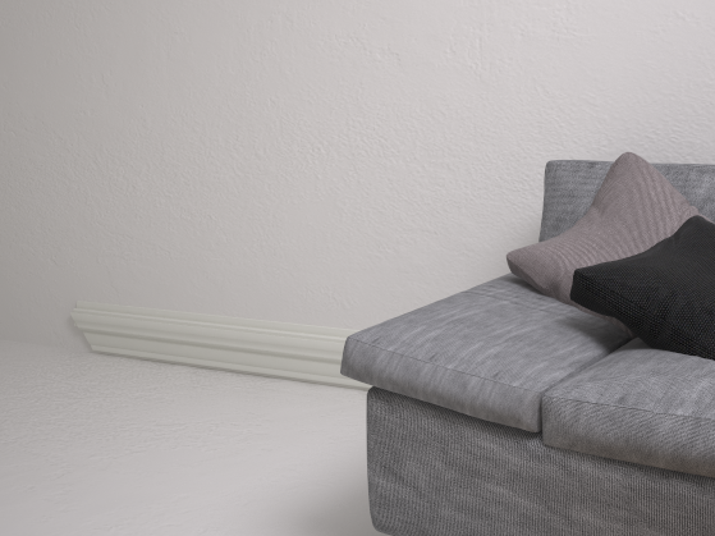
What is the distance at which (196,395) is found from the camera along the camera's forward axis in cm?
366

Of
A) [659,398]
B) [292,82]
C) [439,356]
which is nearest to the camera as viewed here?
[659,398]

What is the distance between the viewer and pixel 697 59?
2.86 meters

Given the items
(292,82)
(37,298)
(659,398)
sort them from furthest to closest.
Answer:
(37,298) > (292,82) > (659,398)

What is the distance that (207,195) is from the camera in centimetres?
385

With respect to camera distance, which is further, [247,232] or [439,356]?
[247,232]

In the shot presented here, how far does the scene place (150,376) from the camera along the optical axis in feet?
12.8

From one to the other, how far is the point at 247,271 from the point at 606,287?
1821mm

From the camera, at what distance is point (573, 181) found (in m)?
2.77

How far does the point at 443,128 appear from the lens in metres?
3.31

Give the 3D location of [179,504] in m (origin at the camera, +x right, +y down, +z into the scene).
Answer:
(-0.42, 0.56, 2.76)

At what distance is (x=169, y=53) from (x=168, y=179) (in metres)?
0.44

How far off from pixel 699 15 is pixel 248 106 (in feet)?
4.92

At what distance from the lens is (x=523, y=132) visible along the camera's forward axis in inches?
125

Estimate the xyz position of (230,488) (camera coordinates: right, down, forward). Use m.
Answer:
(-0.31, 0.54, 2.85)

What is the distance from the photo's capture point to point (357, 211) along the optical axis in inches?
139

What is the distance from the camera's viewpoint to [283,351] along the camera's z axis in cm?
374

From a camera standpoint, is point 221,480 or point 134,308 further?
point 134,308

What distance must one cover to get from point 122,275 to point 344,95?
3.89ft

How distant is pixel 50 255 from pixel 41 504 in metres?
1.69

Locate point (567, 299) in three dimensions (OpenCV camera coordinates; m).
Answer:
(0.46, 0.07, 2.48)

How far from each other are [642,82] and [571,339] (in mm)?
1003

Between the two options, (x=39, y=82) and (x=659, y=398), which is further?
(x=39, y=82)
